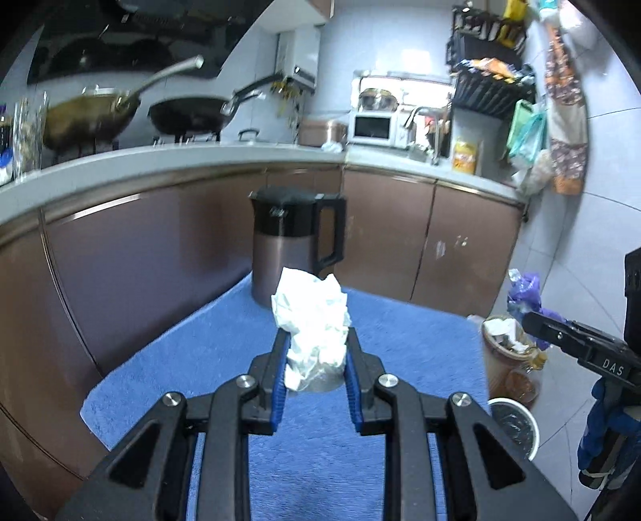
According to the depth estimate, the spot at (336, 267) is 1356mm from the camera.
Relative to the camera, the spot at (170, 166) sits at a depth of 357mm.
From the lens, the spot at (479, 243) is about 965mm away.
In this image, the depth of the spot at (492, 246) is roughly 941mm.
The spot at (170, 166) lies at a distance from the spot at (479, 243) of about 1192mm.
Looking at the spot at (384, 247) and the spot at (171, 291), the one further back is the spot at (384, 247).
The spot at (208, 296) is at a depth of 551mm.
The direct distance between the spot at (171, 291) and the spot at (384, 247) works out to 993mm.
